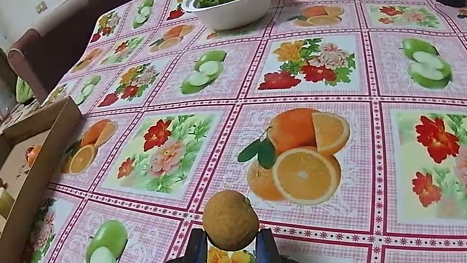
Q1. If this image were projected onto a thin translucent screen, which side of the brown round fruit at x=230, y=222 would the orange at x=307, y=178 seem to be on, right or left, to someone standing beside the projector?
A1. right

Q2. Someone says the orange at x=307, y=178 is nearer to the camera than the brown round fruit at x=230, y=222. Are they right?
A2. no

Q3. For someone facing the lens head-on, which arm, right or left, could reach the orange at x=307, y=178 without crossing their body?
A3. left

Q4. At a constant speed, which of the brown round fruit at x=230, y=222 or the orange at x=307, y=178 would the camera reach later if heading straight for it?
A4. the orange

